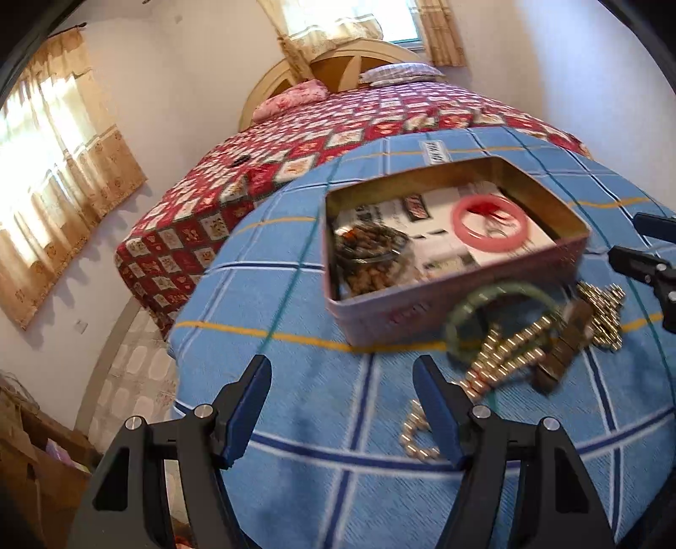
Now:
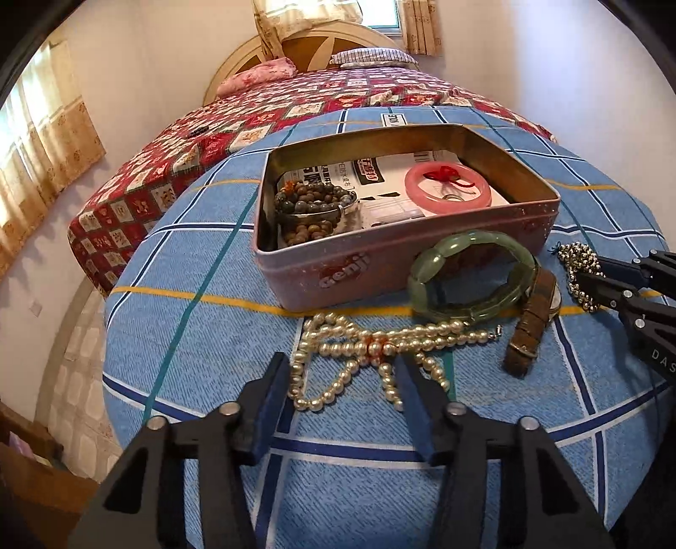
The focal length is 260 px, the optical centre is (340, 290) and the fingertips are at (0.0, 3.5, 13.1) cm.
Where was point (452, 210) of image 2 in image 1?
[495, 246]
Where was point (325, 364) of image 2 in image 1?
[389, 394]
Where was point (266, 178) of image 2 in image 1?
[324, 221]
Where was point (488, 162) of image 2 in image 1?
[525, 191]
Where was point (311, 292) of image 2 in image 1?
[376, 332]
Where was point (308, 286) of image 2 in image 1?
[374, 328]
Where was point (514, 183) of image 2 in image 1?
[549, 212]
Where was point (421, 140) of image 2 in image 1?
[463, 174]
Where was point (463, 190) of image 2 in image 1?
[504, 223]
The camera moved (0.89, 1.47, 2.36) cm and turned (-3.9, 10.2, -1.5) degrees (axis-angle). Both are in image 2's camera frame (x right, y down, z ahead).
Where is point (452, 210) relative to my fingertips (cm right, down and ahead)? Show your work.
In image 1: (495, 246)
Lens distortion: too large to triangulate
Depth ≈ 18.4 cm
Right of the camera ≈ 8.8 cm
Down from the camera ≈ -6.3 cm
Offset = (right, down, depth) − fingertips = (8.8, -6.3, 18.4) − (0.0, 3.5, 13.1) = (8.8, -9.8, 5.3) cm
Would the fingertips close on that exact spot? no
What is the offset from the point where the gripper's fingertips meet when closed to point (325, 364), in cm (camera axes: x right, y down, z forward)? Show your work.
In image 1: (389, 394)
Lens distortion: too large to triangulate
Depth ≈ 12.9 cm
Right of the camera = (x − centre x) × depth ÷ focal length = (325 − 340) × 12.9 ÷ 260 = -0.7 cm
Down from the camera = (y − centre y) × depth ÷ focal length = (364 − 290) × 12.9 ÷ 260 = 3.7 cm
Offset = (right, down, depth) − fingertips = (-0.7, 3.7, 12.9) − (0.0, 3.5, 13.1) = (-0.7, 0.2, -0.2) cm
Would the fingertips close on that exact spot? yes
